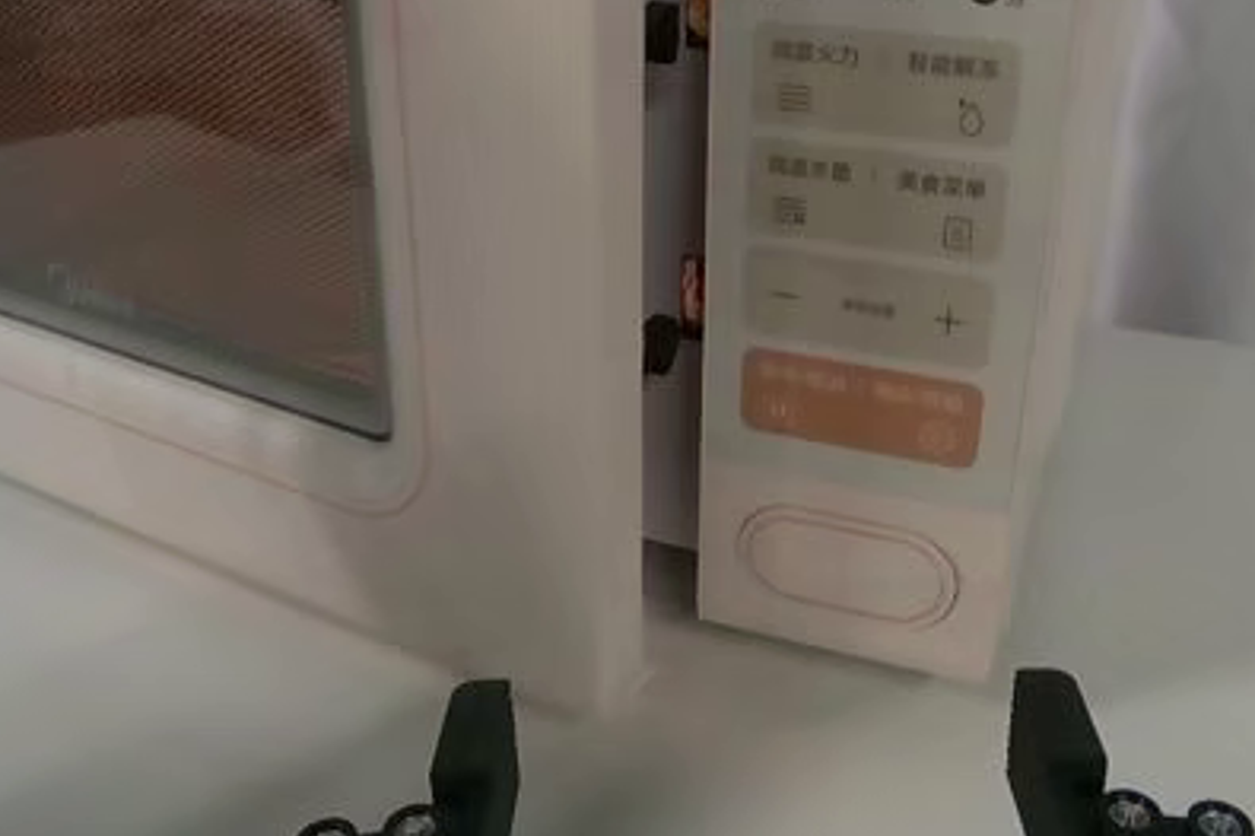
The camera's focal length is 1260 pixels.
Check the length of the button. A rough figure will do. ~58 millimeters
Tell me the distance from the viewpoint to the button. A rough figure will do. ~324 millimeters
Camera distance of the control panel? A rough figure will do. ~285 millimeters
